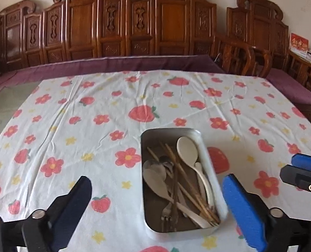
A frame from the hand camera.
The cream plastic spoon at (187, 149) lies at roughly 0.353 metres from the camera.
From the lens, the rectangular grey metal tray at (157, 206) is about 0.281 metres away.
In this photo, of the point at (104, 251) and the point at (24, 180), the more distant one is the point at (24, 180).
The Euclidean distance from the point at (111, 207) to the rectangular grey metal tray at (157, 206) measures 0.078 metres.
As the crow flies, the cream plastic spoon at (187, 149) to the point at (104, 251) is 0.246 metres.
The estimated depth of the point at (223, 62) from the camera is 1.102 metres.
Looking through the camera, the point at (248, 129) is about 0.449 metres away.
